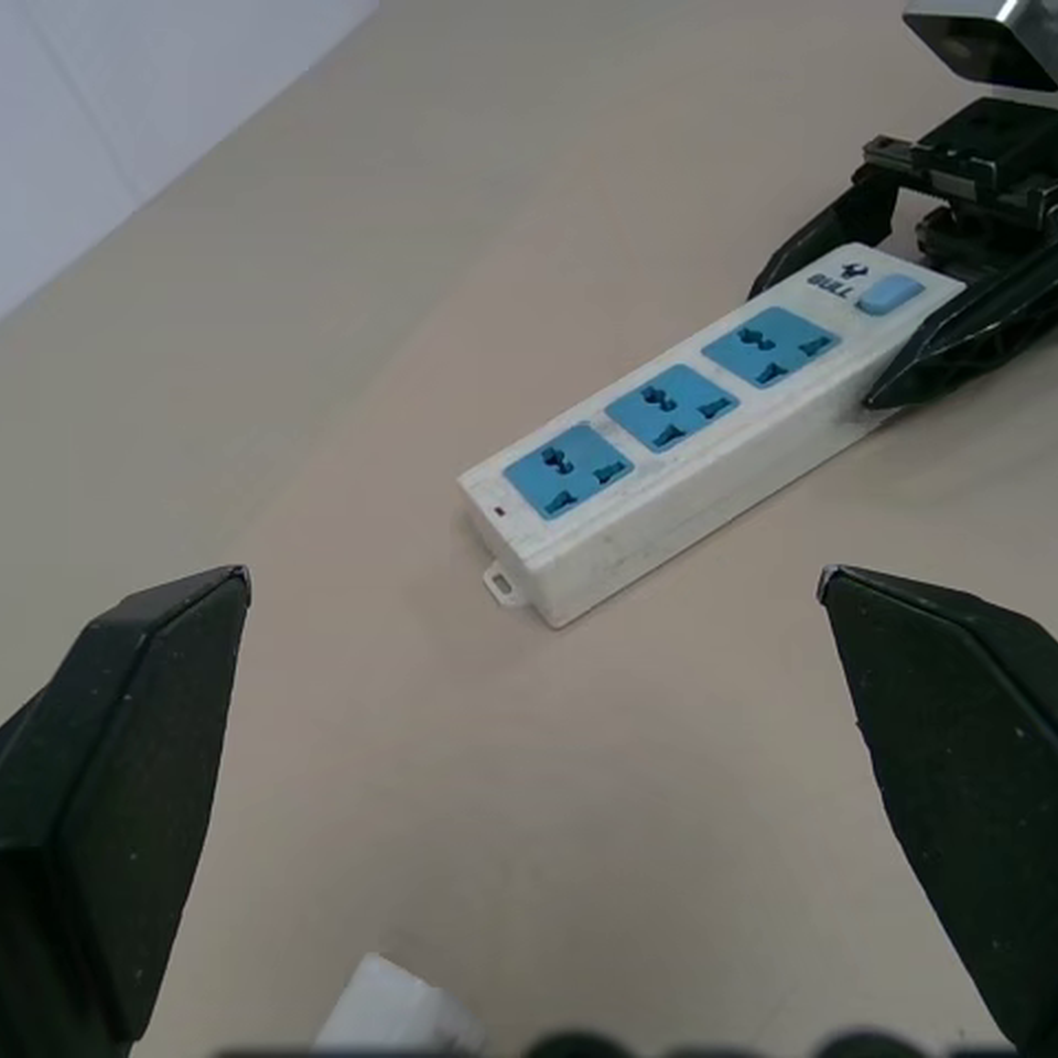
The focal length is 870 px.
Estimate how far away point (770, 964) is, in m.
0.19
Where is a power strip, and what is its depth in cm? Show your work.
Position in the image: (662, 457)
Edge pixels: (497, 559), (952, 280)
Size in pixels = sqrt((952 - 497)**2 + (559 - 280)**2) = 534 px
Physical size ~ 17.4 cm
Distance = focal length * physical size / size in pixels = 870 * 17.4 / 534 = 28.3 cm
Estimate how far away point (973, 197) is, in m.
0.27
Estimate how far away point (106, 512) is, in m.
0.42
